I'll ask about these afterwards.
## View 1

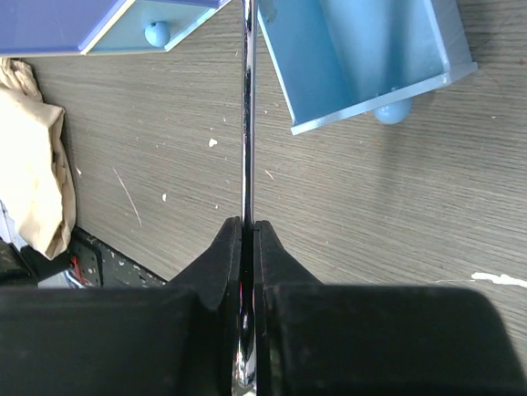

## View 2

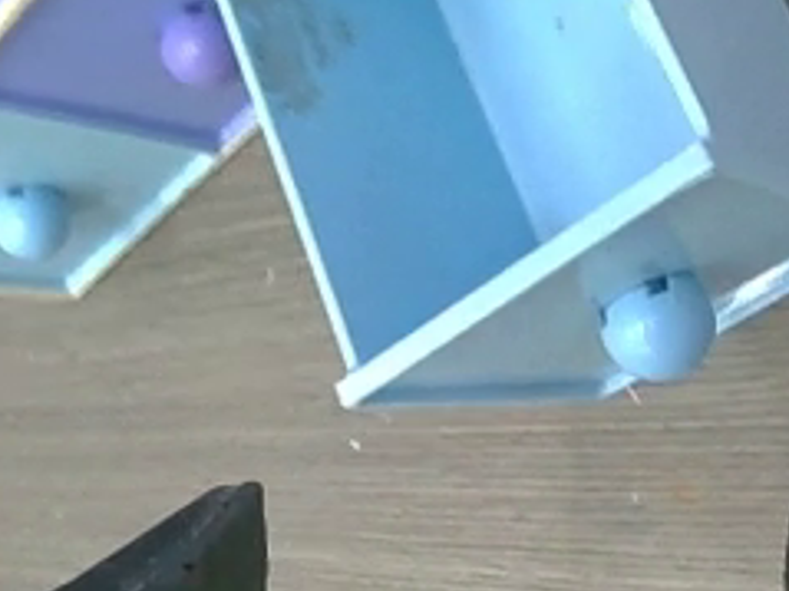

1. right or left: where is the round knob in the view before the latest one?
left
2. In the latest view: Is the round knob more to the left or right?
right
